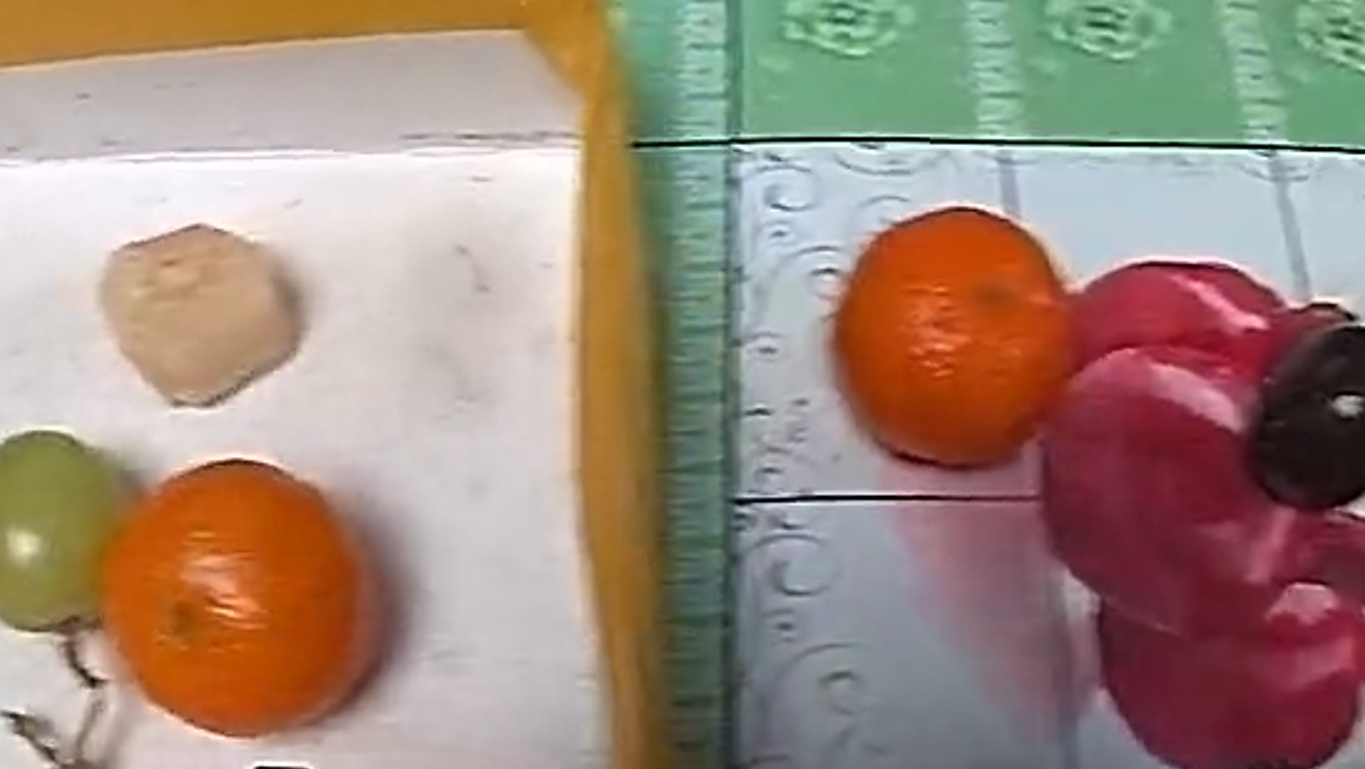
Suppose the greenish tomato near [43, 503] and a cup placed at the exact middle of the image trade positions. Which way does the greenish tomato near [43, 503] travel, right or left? right
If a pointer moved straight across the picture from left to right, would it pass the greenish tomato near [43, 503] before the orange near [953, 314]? yes
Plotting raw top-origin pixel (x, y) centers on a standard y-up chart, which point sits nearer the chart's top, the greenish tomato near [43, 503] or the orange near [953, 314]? the greenish tomato
